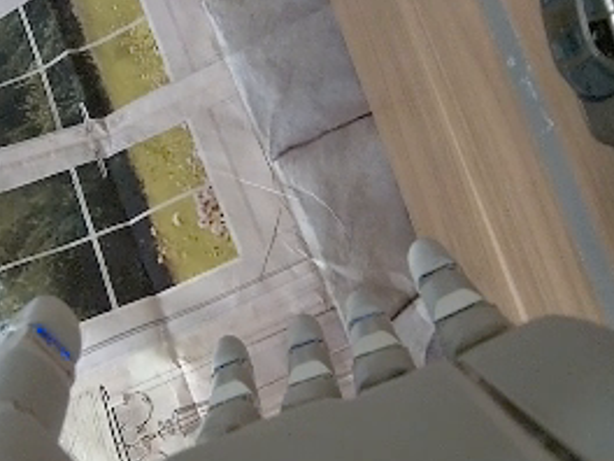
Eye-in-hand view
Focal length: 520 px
the point at x=605, y=98 z-depth - 0.188m
nearest to cam (the point at x=180, y=166|the point at x=508, y=215) - the point at x=508, y=215
the point at x=554, y=159 depth estimate - 0.259m
